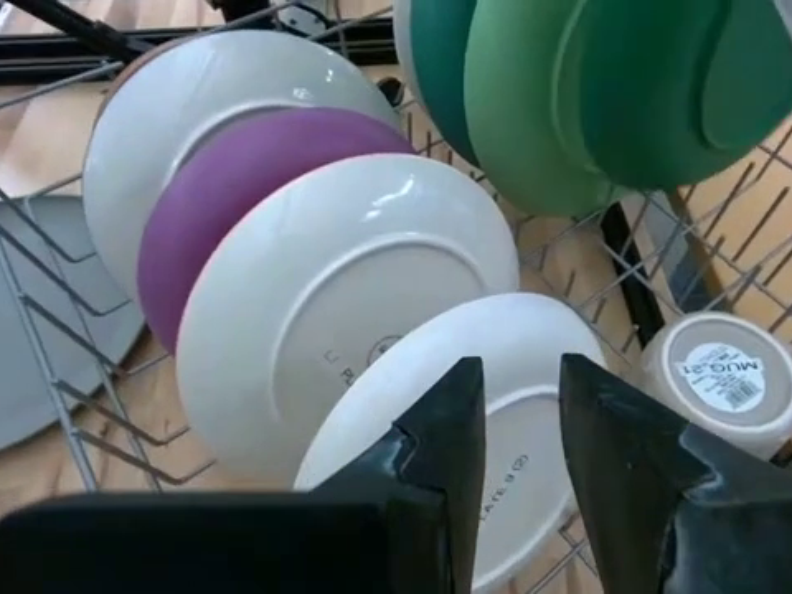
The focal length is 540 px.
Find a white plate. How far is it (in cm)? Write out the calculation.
Location: (372, 246)
Opposite edges: (189, 414), (468, 178)
Size in pixels = sqrt((468 - 189)^2 + (414 - 178)^2) = 365 px
Physical size ≈ 19.0 cm
Distance from the camera = focal length * physical size / size in pixels = 540 * 19.0 / 365 = 28.1 cm
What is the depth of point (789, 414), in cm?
30.1
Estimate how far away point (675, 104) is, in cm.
27.8
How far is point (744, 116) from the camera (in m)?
0.301
